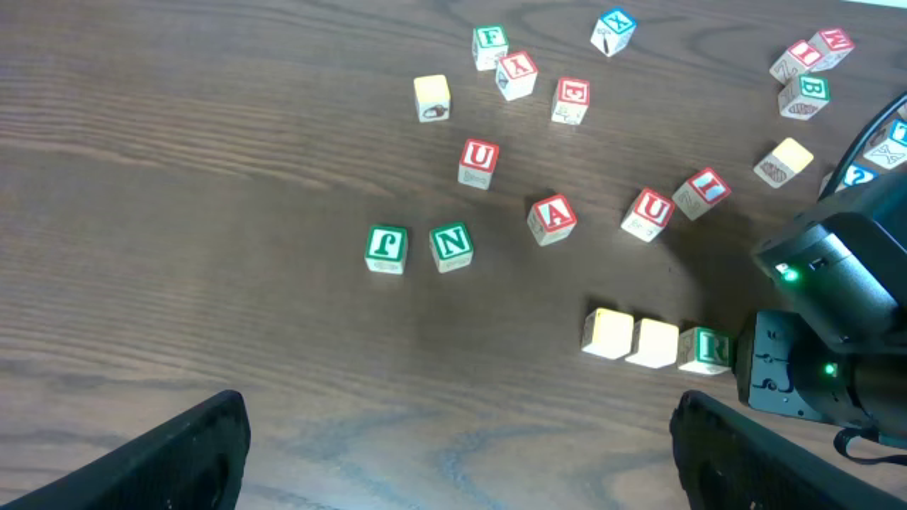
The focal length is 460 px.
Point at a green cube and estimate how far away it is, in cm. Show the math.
Position in the image: (703, 347)
Edges: (705, 327), (705, 374)
Span in the image = 374 - 327 = 47 px
Real span ≈ 3.7 cm
Depth = focal length * real span / span in the image = 460 * 3.7 / 47 = 36.2 cm
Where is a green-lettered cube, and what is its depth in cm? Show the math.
Position in the image: (386, 248)
Edges: (383, 272), (389, 227)
Span in the image = sqrt((389 - 383)^2 + (272 - 227)^2) = 45 px
Real span ≈ 3.8 cm
Depth = focal length * real span / span in the image = 460 * 3.8 / 45 = 38.8 cm
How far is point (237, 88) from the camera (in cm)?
46.1
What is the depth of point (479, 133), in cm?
45.4
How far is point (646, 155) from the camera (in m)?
0.455
